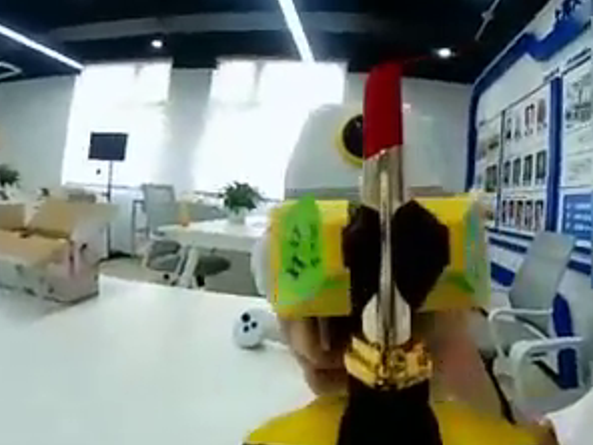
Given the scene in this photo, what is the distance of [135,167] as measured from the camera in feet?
16.78

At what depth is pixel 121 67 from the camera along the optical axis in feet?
17.38

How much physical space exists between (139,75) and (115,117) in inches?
25.30

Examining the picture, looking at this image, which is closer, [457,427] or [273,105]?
[457,427]

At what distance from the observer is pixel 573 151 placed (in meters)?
2.05

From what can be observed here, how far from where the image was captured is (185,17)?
4.26m

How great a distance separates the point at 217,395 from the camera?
477mm

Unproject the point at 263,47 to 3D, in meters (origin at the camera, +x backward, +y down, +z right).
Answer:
(-4.837, -2.102, -0.470)

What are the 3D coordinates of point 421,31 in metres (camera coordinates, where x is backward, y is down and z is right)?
(-3.857, -1.959, 1.213)

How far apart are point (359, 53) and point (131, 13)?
277.9cm

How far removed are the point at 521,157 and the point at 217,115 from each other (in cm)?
351.7

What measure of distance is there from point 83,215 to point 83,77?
564.3cm

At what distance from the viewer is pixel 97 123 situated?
5284 millimetres

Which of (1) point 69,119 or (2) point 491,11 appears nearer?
(2) point 491,11

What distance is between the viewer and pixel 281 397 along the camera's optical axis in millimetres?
486

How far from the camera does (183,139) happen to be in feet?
16.57

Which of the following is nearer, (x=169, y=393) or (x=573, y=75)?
(x=169, y=393)
